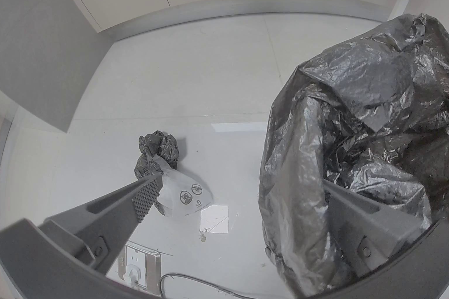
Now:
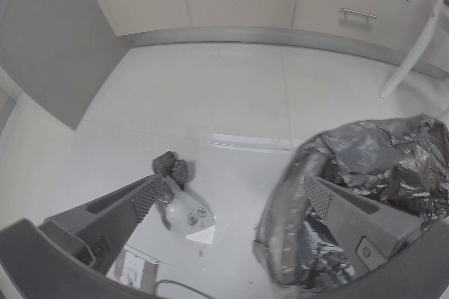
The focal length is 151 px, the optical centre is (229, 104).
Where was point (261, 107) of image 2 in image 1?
[249, 73]
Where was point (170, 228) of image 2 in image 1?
[163, 211]
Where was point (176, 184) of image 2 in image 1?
[166, 163]
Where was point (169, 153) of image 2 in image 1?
[157, 132]
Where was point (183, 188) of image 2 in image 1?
[175, 168]
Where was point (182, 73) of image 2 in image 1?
[165, 55]
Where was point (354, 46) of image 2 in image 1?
[340, 6]
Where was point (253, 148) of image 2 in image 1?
[246, 114]
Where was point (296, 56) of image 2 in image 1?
[281, 22]
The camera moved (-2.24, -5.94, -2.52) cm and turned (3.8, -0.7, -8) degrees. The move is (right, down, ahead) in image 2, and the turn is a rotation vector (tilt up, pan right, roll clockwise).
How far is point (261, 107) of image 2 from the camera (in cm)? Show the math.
In image 1: (249, 73)
Lens distortion: small
Corrected for the turn = (249, 73) rotated by (-3.8, 0.7, 8) degrees = (254, 86)
Shift in y = 86 - 107 = -21 px
Pixels from centre = 86 - 104 = -18 px
Depth = (focal length * move down - pixels from centre * move ahead) / shift = (151 * (-5.94) - (-18) * (-2.52)) / (-21) = (-896.94 - 45.36) / (-21) = -942.3 / (-21) = 44.9 cm
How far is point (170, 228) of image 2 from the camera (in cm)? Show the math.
In image 1: (163, 211)
Lens distortion: too large to triangulate
Estimated depth: about 23.3 cm
